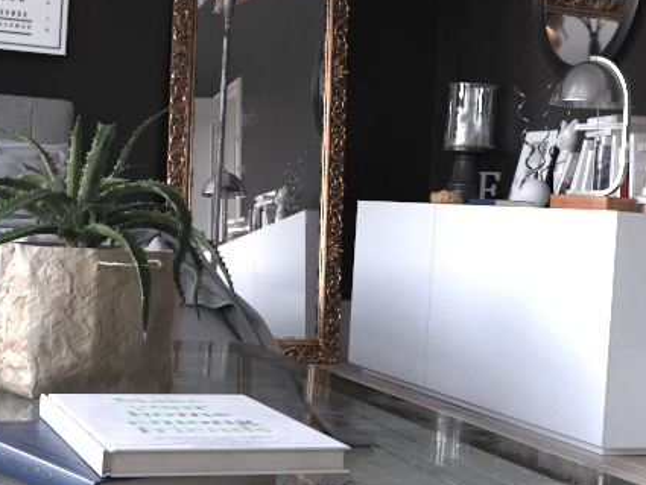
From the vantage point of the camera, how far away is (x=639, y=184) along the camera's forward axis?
5.21m

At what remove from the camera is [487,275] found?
5.62m

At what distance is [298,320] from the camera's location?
23.8 ft

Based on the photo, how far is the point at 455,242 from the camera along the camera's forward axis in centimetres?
591

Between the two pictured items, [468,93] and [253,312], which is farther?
[468,93]

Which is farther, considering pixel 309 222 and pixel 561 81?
pixel 309 222

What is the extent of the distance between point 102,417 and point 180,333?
3.04 m

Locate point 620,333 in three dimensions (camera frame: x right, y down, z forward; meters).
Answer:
(1.06, 0.32, 4.77)

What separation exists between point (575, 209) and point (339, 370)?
2.25 metres

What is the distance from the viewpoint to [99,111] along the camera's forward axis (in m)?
7.01

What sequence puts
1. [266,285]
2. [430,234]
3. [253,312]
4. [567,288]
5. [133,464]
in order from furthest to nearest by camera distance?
1. [266,285]
2. [430,234]
3. [567,288]
4. [253,312]
5. [133,464]

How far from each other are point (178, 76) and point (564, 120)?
7.24ft

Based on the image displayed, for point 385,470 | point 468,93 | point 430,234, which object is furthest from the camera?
point 468,93

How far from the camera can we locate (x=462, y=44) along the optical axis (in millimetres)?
7393

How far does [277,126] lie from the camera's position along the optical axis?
23.8ft

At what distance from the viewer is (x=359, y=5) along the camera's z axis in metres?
7.50

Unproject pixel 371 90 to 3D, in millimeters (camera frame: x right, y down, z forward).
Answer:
(273, -851, 7552)

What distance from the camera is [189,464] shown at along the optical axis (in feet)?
3.72

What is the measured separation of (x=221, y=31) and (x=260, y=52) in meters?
0.24

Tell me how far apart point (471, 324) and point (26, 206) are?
166 inches

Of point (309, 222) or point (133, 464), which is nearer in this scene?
point (133, 464)

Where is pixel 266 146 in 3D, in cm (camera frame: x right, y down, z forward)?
(-30, -51, 723)

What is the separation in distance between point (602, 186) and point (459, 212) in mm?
741
